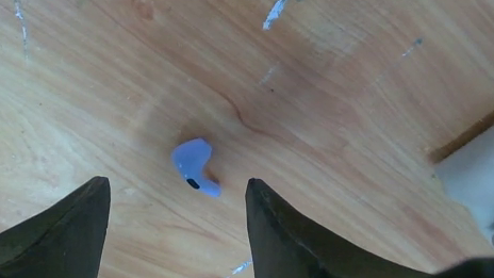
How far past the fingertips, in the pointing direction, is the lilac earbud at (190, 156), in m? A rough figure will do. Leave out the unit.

0.02

